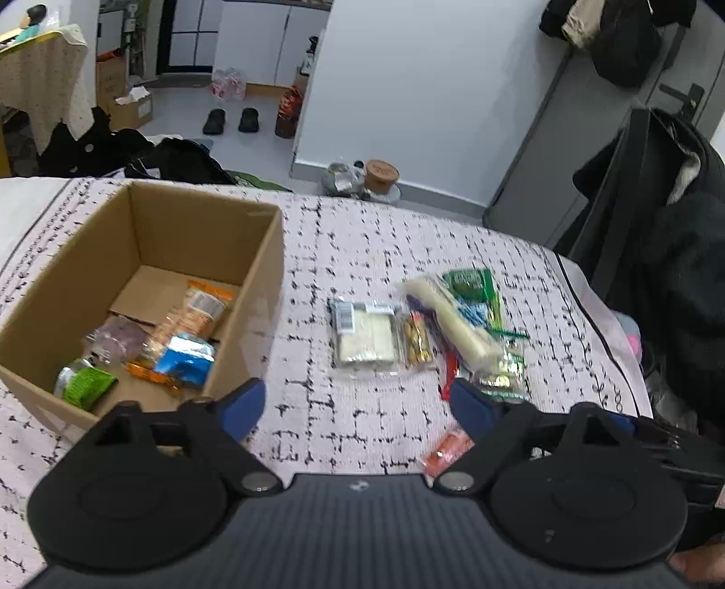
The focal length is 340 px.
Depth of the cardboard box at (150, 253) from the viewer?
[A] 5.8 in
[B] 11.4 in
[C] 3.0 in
B

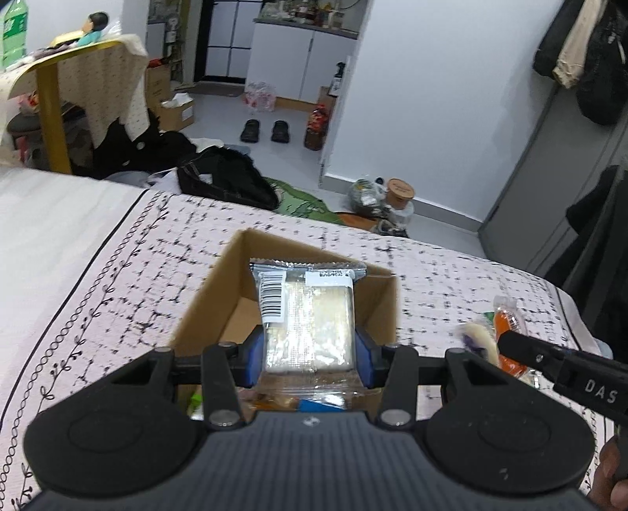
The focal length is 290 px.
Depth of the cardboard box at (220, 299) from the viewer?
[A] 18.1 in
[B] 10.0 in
B

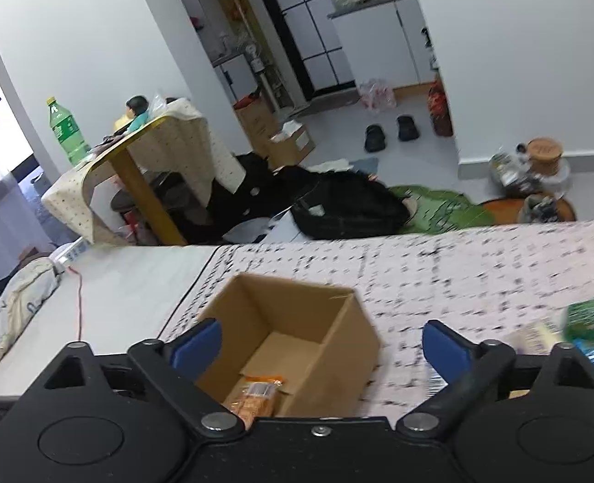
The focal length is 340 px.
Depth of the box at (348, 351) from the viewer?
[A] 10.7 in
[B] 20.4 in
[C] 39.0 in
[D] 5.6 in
A

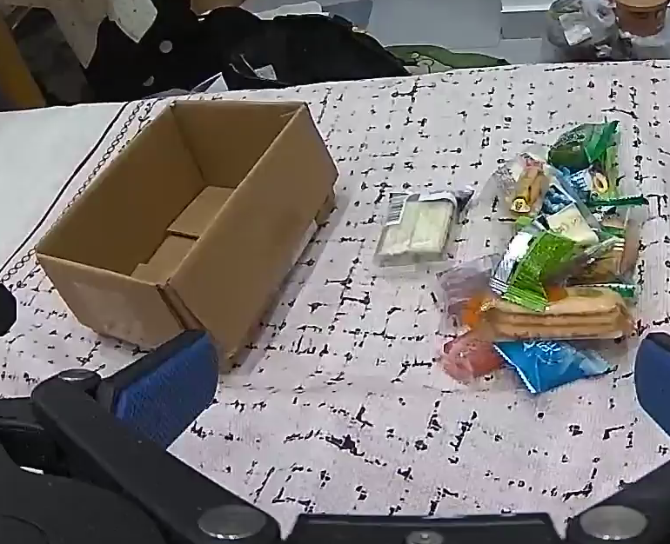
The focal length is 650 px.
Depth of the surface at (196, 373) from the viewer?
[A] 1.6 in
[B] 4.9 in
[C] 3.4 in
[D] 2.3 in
B

